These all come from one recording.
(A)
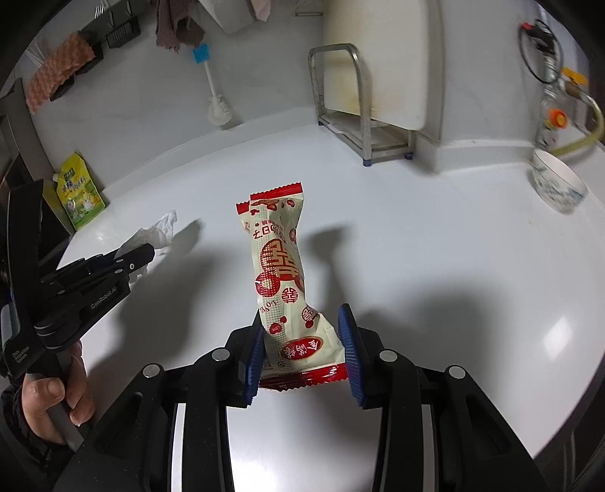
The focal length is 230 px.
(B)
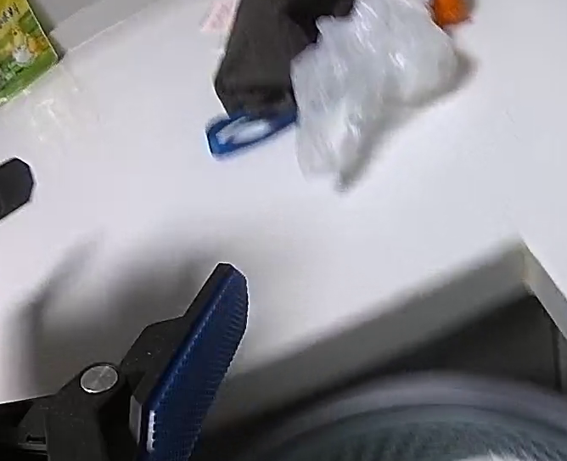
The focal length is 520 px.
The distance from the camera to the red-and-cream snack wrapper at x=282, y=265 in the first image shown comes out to 11.1 cm.
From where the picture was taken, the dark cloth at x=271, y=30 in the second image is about 28.1 cm away.
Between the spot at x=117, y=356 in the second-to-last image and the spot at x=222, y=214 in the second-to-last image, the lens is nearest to the spot at x=117, y=356 in the second-to-last image.
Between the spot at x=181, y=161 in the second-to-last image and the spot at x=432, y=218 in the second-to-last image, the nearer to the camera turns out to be the spot at x=432, y=218 in the second-to-last image.
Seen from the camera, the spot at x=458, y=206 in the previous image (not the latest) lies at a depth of 21.8 cm.
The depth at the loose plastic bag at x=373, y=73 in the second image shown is 25.0 cm.
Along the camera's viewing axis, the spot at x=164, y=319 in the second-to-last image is 18.4 cm out.
